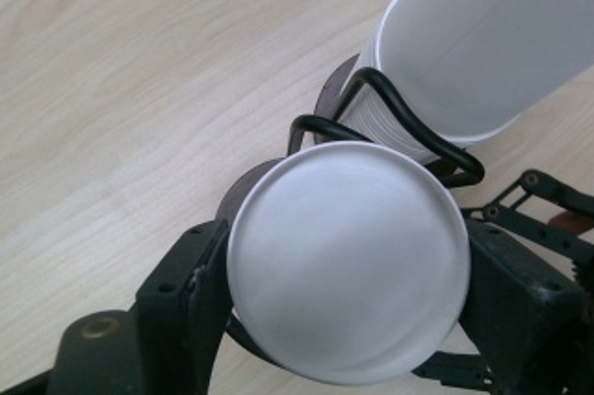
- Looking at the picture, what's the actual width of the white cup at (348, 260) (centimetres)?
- 5.4 cm
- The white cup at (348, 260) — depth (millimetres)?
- 90 mm
